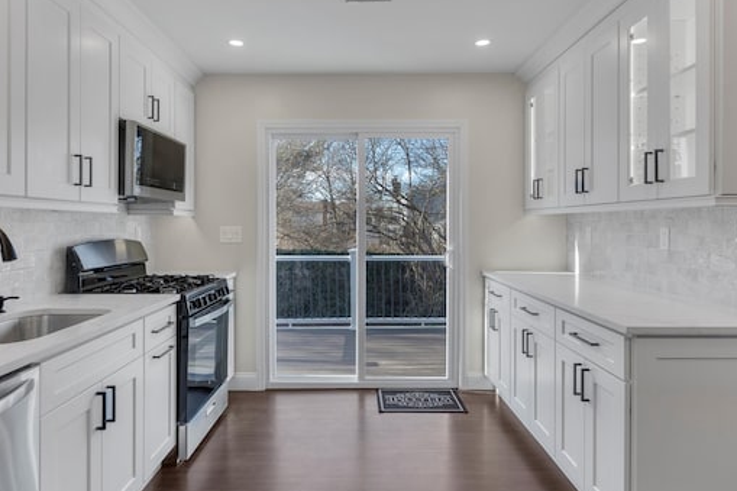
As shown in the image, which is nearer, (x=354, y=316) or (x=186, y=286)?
(x=186, y=286)

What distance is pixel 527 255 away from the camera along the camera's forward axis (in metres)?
4.17

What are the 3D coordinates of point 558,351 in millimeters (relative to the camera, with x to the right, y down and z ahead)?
(982, 548, 2626)

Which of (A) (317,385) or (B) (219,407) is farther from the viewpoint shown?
(A) (317,385)

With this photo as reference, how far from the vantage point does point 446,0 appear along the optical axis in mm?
2788

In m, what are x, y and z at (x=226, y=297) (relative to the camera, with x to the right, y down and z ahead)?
(-1.01, 0.37, 3.56)

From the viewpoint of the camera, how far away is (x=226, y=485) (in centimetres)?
260

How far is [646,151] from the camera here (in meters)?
2.37

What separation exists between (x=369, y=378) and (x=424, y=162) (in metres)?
1.85

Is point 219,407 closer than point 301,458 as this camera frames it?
No

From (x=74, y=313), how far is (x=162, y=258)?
6.14 ft

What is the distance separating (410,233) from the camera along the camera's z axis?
4.22 metres

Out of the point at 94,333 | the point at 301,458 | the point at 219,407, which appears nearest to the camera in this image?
the point at 94,333

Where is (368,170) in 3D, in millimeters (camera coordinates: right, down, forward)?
(-2, -629, 4192)

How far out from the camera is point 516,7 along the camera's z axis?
2.92 metres

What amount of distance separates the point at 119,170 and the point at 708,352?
2.98m

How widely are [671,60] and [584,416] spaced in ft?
5.31

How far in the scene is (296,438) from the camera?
3.18 meters

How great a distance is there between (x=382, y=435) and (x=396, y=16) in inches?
102

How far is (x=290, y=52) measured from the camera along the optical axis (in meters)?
3.57

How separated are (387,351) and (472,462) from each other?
149cm

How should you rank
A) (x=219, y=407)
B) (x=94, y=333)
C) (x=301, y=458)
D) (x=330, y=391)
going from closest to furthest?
(x=94, y=333), (x=301, y=458), (x=219, y=407), (x=330, y=391)

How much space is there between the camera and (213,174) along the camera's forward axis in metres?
4.09
